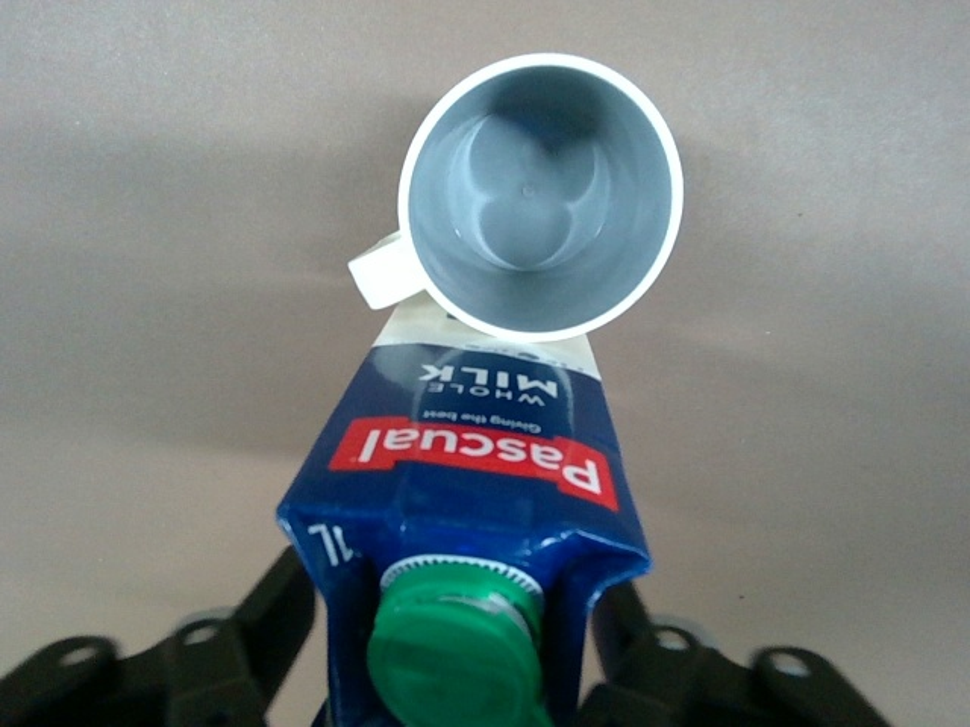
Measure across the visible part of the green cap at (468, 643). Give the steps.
True size: about 3.1 cm
Edge pixels: (369, 643), (538, 643)
Size in the image = 538 - 369 = 169 px
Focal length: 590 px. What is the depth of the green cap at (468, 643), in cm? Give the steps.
Depth = focal length * true size / size in the image = 590 * 3.1 / 169 = 10.8 cm
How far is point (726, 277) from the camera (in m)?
0.271
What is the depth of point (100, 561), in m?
0.339
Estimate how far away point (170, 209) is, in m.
0.268
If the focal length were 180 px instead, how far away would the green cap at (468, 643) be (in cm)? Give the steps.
Depth = focal length * true size / size in the image = 180 * 3.1 / 169 = 3.3 cm
